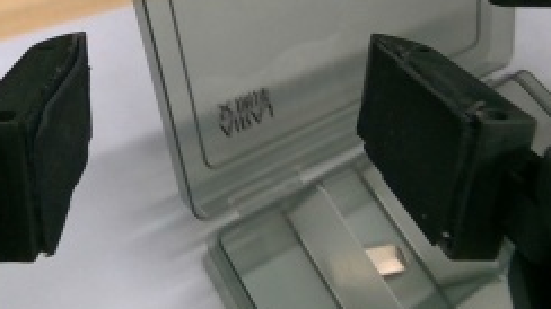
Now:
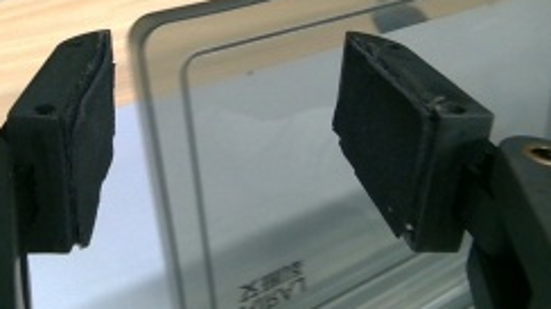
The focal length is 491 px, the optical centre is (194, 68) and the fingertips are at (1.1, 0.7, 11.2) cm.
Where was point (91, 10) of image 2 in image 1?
out of view
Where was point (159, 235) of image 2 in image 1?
[158, 107]
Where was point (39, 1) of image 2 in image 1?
out of view
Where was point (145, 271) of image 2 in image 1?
[145, 131]
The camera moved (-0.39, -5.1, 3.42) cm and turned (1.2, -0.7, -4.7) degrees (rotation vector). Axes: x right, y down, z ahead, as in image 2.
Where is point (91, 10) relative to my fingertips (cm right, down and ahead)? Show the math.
In image 1: out of view, so can't triangulate
Estimated depth ~ 30.5 cm
Right of the camera = (x - centre x) * depth / focal length = (91 - 194) * 30.5 / 491 = -6.4 cm
Down from the camera = (y - centre y) * depth / focal length = (10 - 68) * 30.5 / 491 = -3.6 cm
From the fingertips = (right, down, depth) - fingertips = (-6.4, -3.6, 30.5) - (1.1, 0.7, 11.2) = (-7.5, -4.3, 19.3) cm
Would the fingertips close on that exact spot? no
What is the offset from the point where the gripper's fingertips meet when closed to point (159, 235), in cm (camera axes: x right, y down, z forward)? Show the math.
In image 1: (158, 107)
Lens distortion: small
With the camera's turn undone = (158, 107) rotated by (-1.2, 0.7, 4.7) degrees = (160, 114)
Parallax in y = 114 - 235 = -121 px
Pixels from centre = 114 - 68 = 46 px
Depth = (focal length * move down - pixels from centre * move ahead) / parallax = (491 * (-5.1) - 46 * 3.42) / (-121) = (-2504.1 - 157.32) / (-121) = -2661.42 / (-121) = 22.0 cm
Right of the camera = (x - centre x) * depth / focal length = (159 - 194) * 22.0 / 491 = -1.6 cm
Down from the camera = (y - centre y) * depth / focal length = (235 - 68) * 22.0 / 491 = 7.5 cm
From the fingertips = (right, down, depth) - fingertips = (-1.6, 7.5, 22.0) - (1.1, 0.7, 11.2) = (-2.7, 6.8, 10.8) cm
Would the fingertips close on that exact spot? no
